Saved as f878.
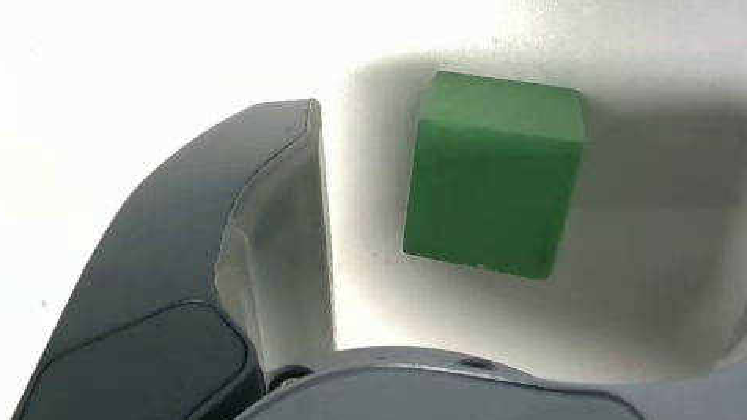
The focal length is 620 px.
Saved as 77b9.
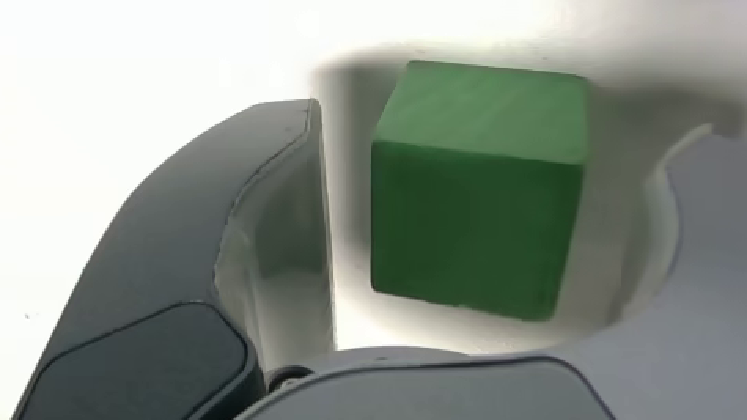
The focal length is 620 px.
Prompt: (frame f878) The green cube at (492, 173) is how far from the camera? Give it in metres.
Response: 0.151 metres, roughly.

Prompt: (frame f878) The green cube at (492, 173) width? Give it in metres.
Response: 0.039 metres wide.

